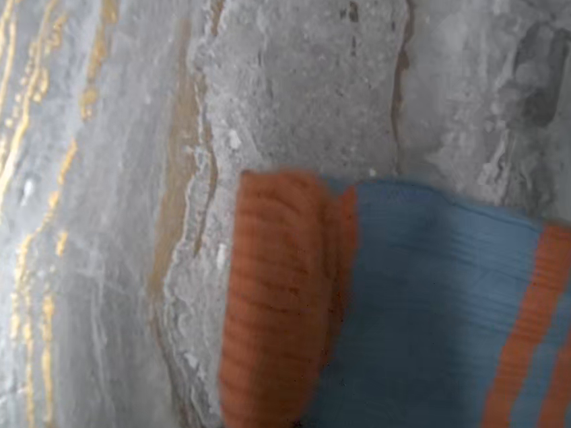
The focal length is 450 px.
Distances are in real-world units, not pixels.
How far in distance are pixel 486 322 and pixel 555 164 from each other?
4.7 centimetres

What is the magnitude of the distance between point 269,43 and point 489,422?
10.8cm

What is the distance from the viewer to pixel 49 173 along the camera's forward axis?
0.093 m

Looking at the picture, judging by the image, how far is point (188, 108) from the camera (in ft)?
0.328

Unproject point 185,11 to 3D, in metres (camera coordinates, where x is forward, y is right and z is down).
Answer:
(0.097, -0.022, -0.042)

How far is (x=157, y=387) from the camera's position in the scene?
10.5cm

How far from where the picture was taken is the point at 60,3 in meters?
0.090

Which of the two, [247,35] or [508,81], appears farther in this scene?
[508,81]

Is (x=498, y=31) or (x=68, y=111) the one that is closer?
(x=68, y=111)

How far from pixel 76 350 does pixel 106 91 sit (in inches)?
2.10

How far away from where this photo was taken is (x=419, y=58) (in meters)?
0.116

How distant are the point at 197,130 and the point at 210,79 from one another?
1.1cm

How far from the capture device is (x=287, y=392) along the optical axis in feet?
0.291

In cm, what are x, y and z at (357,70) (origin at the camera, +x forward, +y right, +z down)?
(11.1, 1.7, -3.3)

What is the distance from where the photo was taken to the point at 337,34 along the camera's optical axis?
0.109 meters

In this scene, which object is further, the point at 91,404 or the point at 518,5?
the point at 518,5

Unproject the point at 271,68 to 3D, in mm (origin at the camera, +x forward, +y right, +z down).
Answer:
(105, -4, -32)

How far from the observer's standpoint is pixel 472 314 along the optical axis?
12.3 cm

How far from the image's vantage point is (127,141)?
0.317 feet

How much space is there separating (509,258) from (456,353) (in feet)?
0.090

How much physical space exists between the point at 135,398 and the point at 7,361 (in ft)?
0.093
